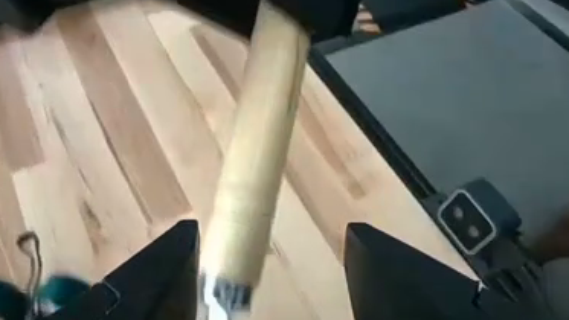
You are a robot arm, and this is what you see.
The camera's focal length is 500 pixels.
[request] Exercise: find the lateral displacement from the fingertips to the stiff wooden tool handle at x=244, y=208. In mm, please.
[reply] 6 millimetres left.
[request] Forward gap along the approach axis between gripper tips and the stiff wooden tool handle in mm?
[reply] 19 millimetres.
